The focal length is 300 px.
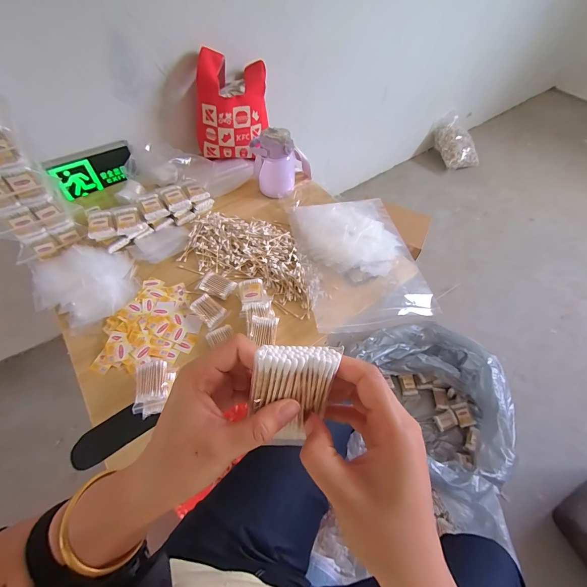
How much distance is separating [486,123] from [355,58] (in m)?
1.506

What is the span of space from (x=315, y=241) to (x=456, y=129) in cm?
165.8

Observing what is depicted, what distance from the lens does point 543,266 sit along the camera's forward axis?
1.429 m

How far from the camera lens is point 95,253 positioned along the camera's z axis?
2.232 feet

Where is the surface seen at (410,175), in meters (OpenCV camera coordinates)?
(0.717, -0.720, 1.812)

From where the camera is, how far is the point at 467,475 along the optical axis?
810mm

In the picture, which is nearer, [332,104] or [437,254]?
[332,104]

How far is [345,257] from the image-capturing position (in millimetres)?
709

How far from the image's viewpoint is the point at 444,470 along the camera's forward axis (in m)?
0.813

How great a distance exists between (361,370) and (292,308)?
18.63 inches

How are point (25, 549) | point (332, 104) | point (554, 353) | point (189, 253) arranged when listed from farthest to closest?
point (332, 104), point (554, 353), point (189, 253), point (25, 549)

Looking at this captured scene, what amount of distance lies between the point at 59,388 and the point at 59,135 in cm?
81.8

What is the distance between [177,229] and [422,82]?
1.522 m

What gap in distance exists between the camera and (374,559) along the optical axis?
169 millimetres

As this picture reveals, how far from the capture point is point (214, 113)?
0.830 meters

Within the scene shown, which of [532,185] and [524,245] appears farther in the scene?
[532,185]

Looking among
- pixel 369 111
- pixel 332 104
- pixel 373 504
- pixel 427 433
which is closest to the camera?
pixel 373 504

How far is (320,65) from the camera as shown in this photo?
115.5cm

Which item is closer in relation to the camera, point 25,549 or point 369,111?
point 25,549

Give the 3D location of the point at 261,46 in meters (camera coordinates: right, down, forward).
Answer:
(-0.105, -0.809, 0.969)

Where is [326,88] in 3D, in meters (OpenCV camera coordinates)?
(0.138, -0.855, 1.235)

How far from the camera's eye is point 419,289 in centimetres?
67.6

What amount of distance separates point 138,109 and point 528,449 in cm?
162.7
